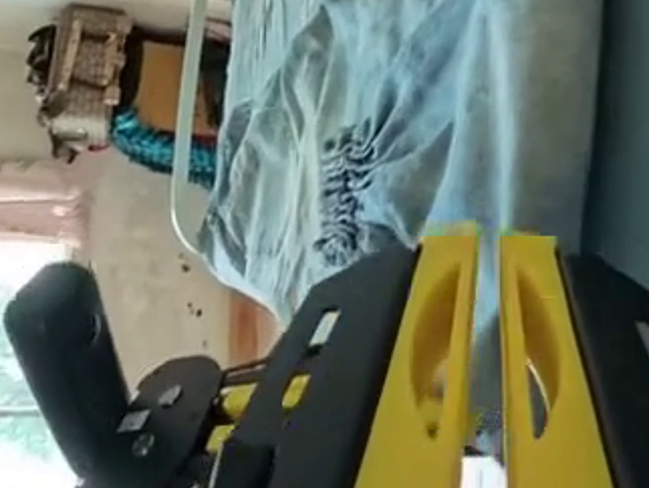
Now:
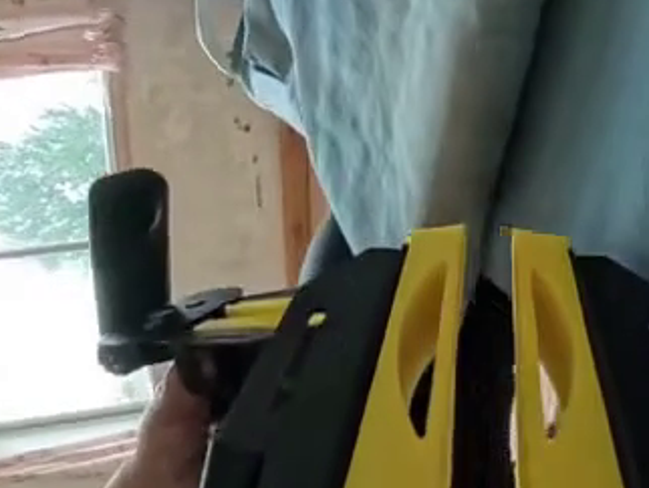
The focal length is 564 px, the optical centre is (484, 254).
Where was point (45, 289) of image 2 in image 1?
out of view
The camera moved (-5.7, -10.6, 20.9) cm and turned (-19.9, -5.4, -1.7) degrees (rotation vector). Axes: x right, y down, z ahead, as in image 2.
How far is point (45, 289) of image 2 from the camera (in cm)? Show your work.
In image 1: out of view, so can't triangulate
Depth by eye ≈ 334.5 cm
